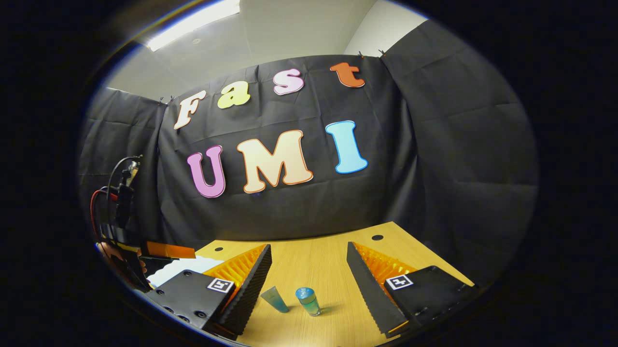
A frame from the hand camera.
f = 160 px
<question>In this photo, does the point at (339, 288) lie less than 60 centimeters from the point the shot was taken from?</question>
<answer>yes</answer>
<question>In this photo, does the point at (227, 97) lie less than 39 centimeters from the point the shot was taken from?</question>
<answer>no</answer>
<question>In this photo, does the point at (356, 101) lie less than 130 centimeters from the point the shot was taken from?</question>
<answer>yes</answer>
